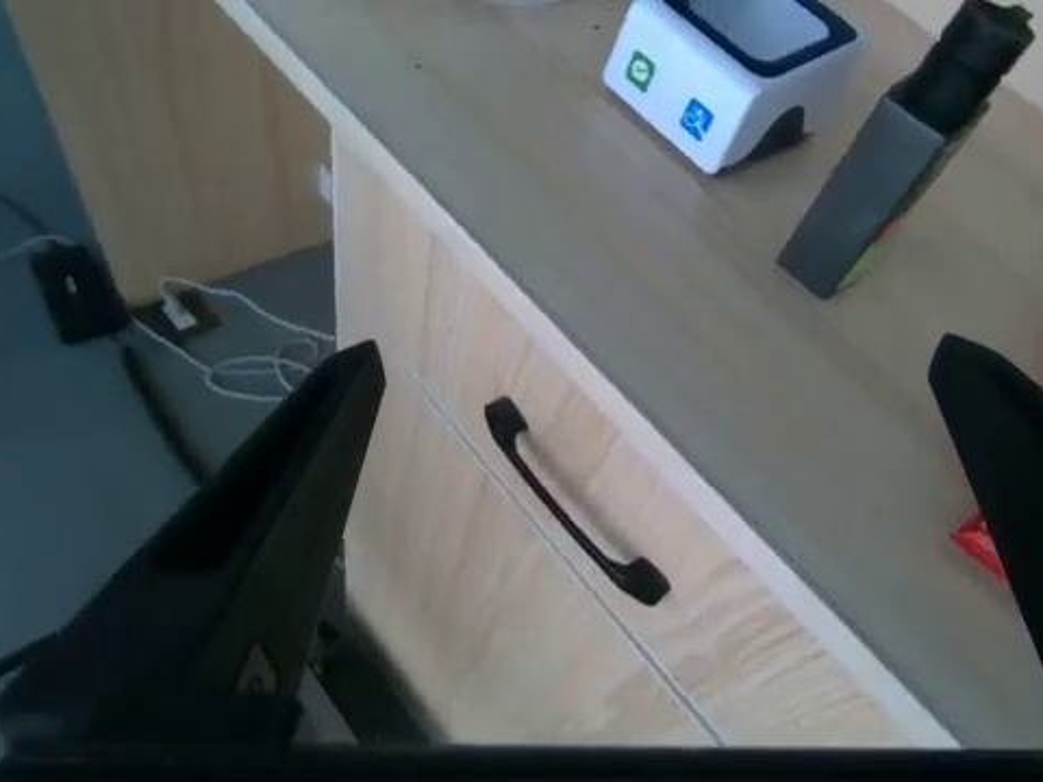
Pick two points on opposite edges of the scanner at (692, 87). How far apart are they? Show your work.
True span ≈ 14.0 cm
Edge pixels: (609, 87), (846, 87)
Apparent span = 846 − 609 = 237 px
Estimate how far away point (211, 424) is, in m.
1.273
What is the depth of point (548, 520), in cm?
40.4
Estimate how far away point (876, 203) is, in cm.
31.4
